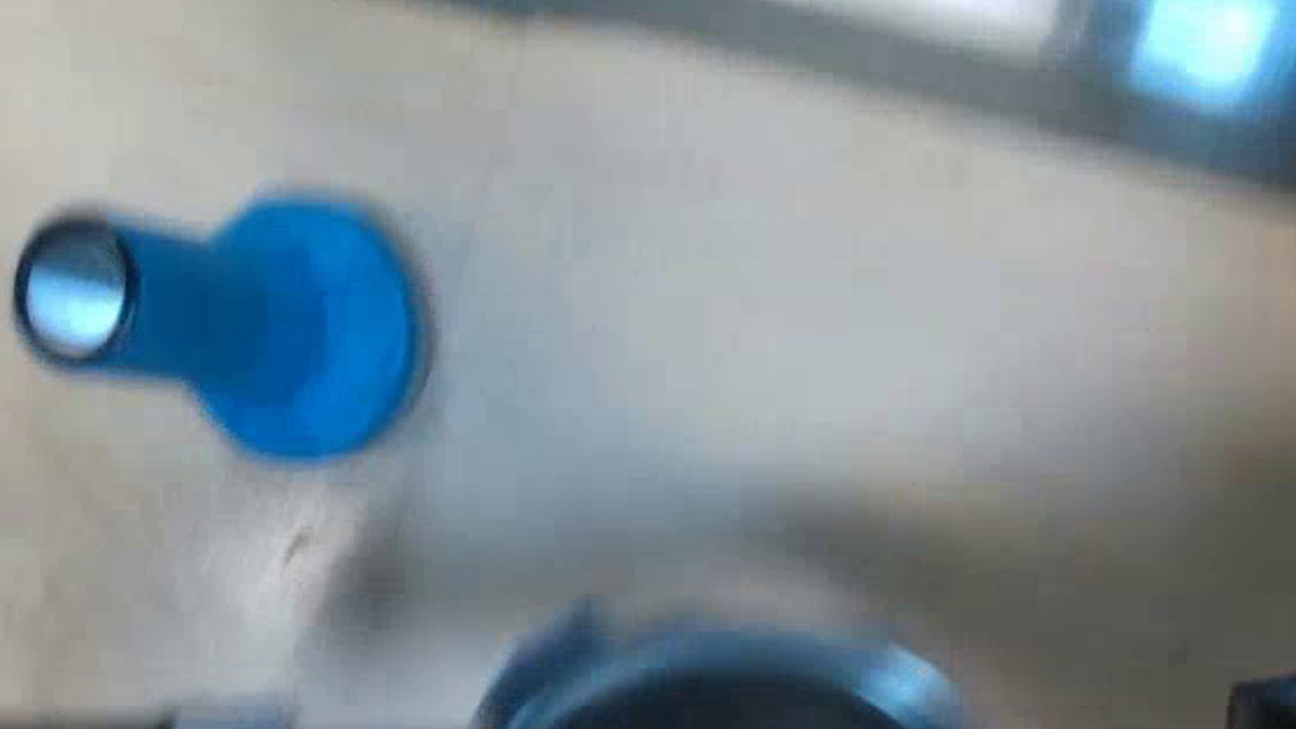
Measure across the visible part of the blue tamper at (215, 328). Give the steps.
Actual size ≈ 7.1 cm
Edge pixels: (22, 328), (424, 328)
Apparent size = 424 − 22 = 402 px
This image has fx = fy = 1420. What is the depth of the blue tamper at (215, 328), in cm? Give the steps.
Depth = focal length × actual size ÷ apparent size = 1420 × 7.1 ÷ 402 = 25.1 cm
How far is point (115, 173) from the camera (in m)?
0.30
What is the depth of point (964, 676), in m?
0.25
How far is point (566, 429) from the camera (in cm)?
26.8
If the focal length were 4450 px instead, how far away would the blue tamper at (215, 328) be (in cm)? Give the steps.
Depth = focal length × actual size ÷ apparent size = 4450 × 7.1 ÷ 402 = 78.6 cm
